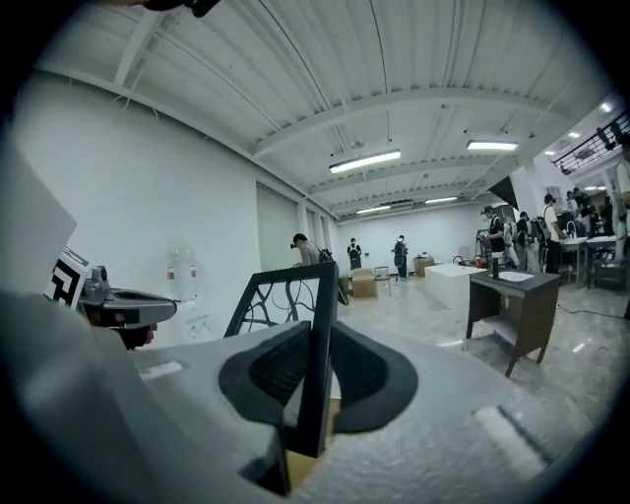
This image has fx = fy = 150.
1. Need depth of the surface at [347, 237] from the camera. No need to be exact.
around 517 centimetres
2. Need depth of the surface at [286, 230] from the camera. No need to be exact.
around 311 centimetres
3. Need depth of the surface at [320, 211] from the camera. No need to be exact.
around 454 centimetres
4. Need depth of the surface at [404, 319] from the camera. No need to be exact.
around 205 centimetres
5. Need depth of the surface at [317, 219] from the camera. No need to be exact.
around 442 centimetres
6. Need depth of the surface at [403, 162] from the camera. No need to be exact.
around 271 centimetres
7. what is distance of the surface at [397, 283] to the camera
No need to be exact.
around 433 centimetres
